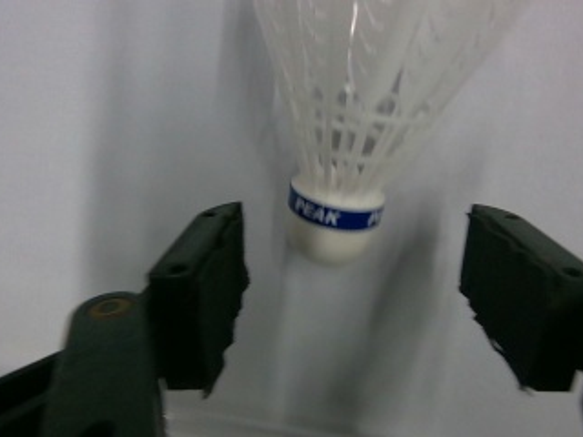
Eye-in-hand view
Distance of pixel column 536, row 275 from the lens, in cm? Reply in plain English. The distance from the camera to pixel column 536, row 275 is 6.7 centimetres.
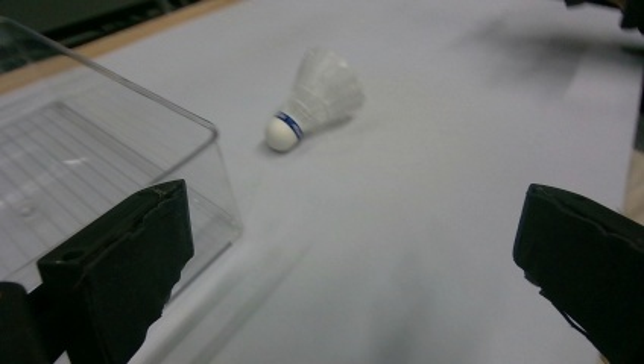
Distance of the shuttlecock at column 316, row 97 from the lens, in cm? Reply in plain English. The distance from the camera to the shuttlecock at column 316, row 97 is 24.9 centimetres.
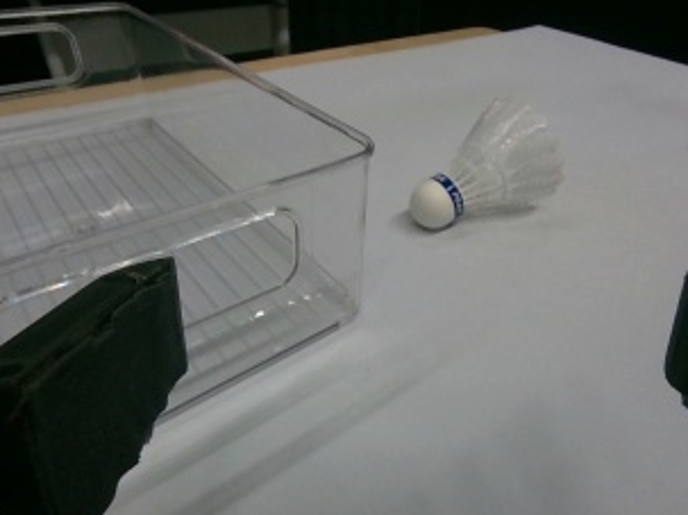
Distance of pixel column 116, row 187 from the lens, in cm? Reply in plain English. The distance from the camera to pixel column 116, row 187 is 29.5 centimetres.
